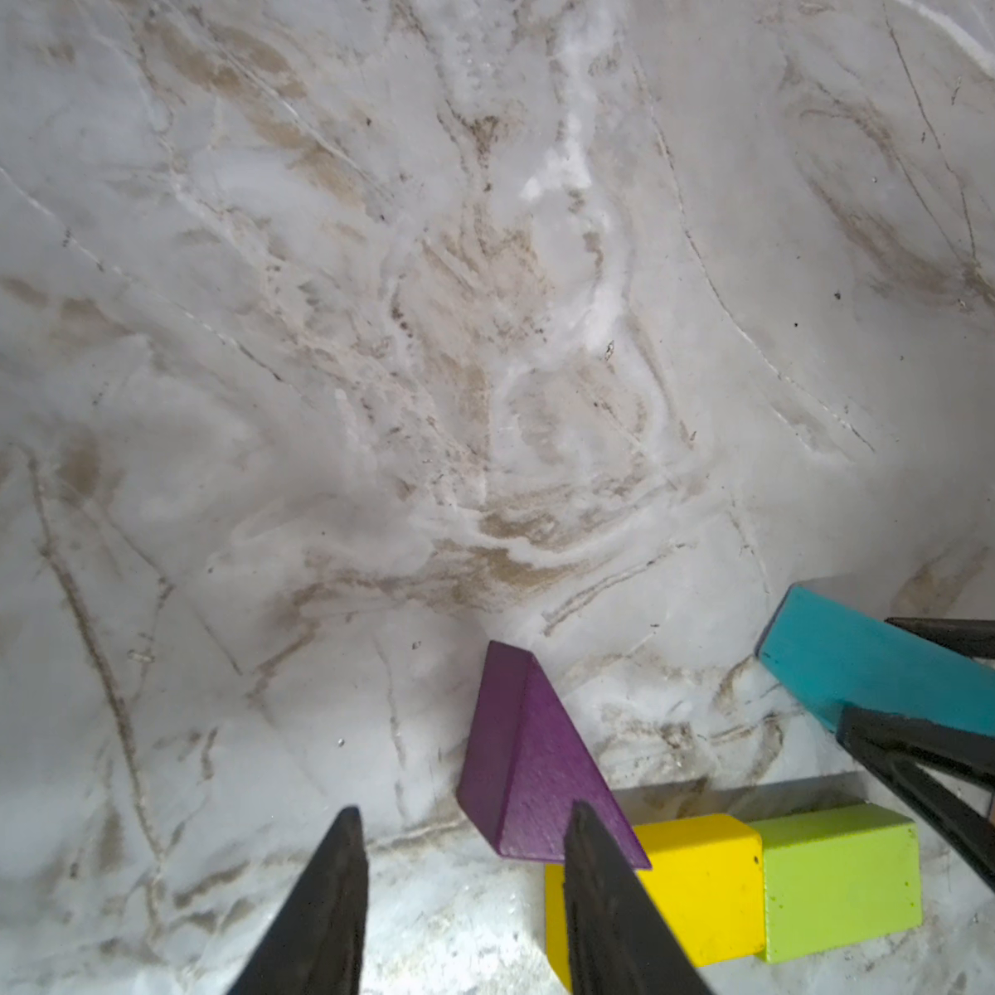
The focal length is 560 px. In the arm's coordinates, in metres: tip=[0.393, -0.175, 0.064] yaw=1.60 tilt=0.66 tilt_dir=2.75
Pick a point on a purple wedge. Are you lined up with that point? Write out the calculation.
Purple wedge: pixel (529, 769)
Spot straight below the gripper: (404, 749)
Offset right in the picture ≈ 0.022 m
Offset up in the picture ≈ 0.001 m
Picture right, in the arm's axes = (cos(yaw), sin(yaw)) = (cos(1.60), sin(1.60)) = (-0.029, 1.000)
Picture up, in the arm's axes = (-sin(yaw), cos(yaw)) = (-1.000, -0.029)
Move = offset right * picture right + offset up * picture up = 0.022 * (-0.029, 1.000) + 0.001 * (-1.000, -0.029) = (-0.002, 0.022) m
Target = tip + move = (0.393, -0.175) + (-0.002, 0.022) = (0.391, -0.153) m
Distance to move = sqrt((-0.002)^2 + 0.022^2) = 0.022 m
Lined up (within 0.02 m)? 0.022 >= 0.02, so no
